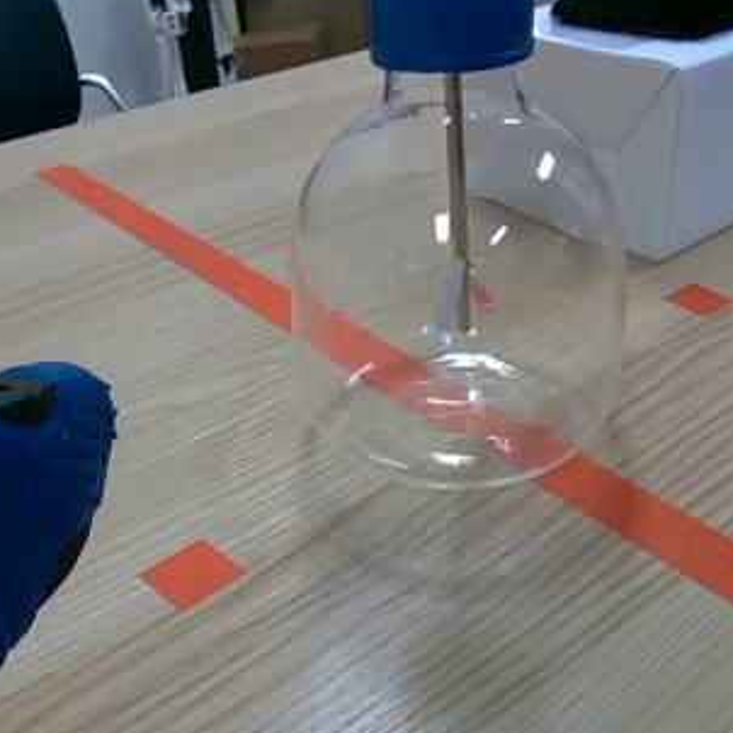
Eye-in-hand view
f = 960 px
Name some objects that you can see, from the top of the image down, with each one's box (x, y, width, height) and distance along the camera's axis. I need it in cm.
cardboard box: [235, 24, 90, 56]; 232.5 cm
glass bottle: [291, 68, 335, 420]; 22.7 cm

